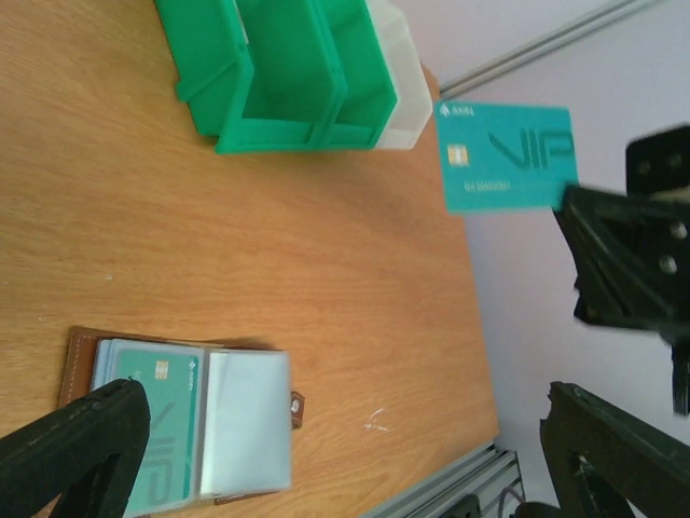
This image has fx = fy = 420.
Q: Please determine whether the spot at pixel (383,163) is closer to the camera than the spot at pixel (270,19).
A: No
Q: How far back from the lens is the spot at pixel (284,181) in cm?
A: The camera is 41.2 cm from the spot at pixel (284,181).
Q: Report the depth value at the spot at pixel (195,159). Answer in cm.
A: 33.2 cm, roughly.
